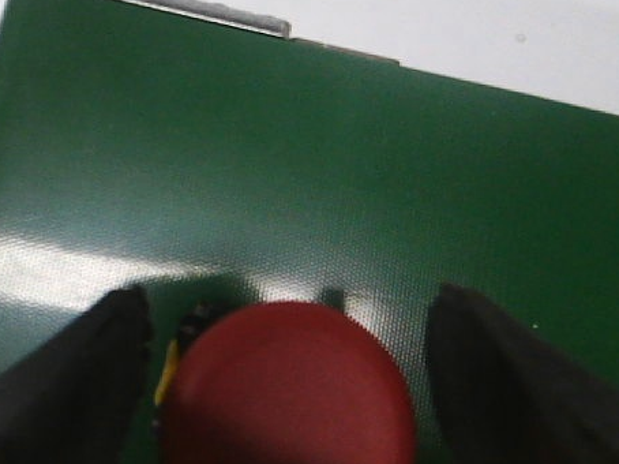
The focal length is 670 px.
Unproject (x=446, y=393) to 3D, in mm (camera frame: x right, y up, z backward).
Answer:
(23, -28, -119)

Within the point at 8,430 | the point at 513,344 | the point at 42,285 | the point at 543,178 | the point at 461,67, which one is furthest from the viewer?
the point at 461,67

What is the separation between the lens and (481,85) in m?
0.191

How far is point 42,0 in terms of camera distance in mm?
175

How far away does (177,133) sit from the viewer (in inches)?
6.96

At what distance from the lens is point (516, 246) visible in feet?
0.613

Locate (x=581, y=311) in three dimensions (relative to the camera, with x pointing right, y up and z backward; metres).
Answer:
(0.074, -0.021, -0.187)

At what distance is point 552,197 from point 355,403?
0.113 metres

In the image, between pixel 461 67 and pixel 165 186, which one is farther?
pixel 461 67

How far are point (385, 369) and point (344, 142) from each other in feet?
0.296

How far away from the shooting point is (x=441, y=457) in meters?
0.175

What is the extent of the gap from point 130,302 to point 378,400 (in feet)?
0.143

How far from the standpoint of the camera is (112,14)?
0.581 feet

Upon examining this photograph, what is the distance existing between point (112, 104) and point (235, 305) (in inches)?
2.45

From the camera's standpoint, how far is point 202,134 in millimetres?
178

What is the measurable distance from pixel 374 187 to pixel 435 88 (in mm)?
34

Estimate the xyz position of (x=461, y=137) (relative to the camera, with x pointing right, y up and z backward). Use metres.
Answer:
(0.043, 0.027, -0.188)

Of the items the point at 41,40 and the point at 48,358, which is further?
the point at 41,40

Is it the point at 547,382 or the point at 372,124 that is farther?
the point at 372,124

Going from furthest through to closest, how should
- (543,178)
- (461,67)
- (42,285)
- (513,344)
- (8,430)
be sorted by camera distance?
(461,67), (543,178), (42,285), (513,344), (8,430)

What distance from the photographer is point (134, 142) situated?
175 mm

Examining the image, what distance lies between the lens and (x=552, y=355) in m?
0.096

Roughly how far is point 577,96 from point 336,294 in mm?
153
